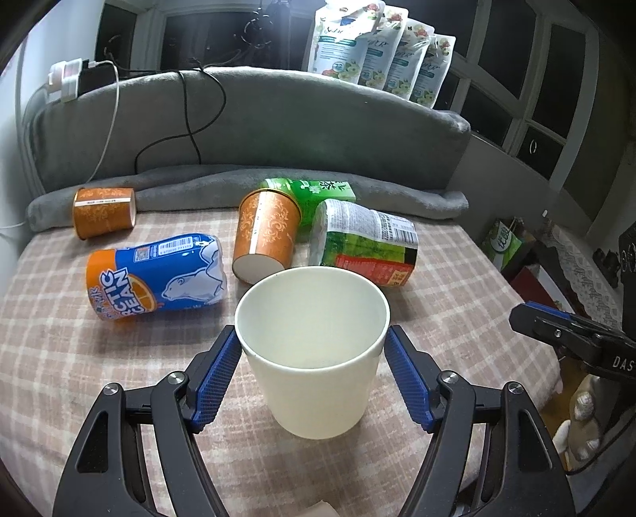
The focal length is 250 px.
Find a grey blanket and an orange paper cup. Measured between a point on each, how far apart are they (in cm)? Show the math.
Grey blanket: pixel (204, 187), depth ~ 29.7 cm
Orange paper cup: pixel (268, 214), depth ~ 22.8 cm
Gap in the image plane ~ 11.9 cm
Depth gap = 29.7 - 22.8 = 6.9 cm
Straight-line distance = sqrt(gap in the image plane**2 + depth gap**2) = sqrt(11.9**2 + 6.9**2) = 13.8 cm
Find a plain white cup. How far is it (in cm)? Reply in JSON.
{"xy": [312, 327], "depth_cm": 15.0}
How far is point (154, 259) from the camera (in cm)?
16.1
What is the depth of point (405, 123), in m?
0.340
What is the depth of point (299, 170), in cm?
34.2
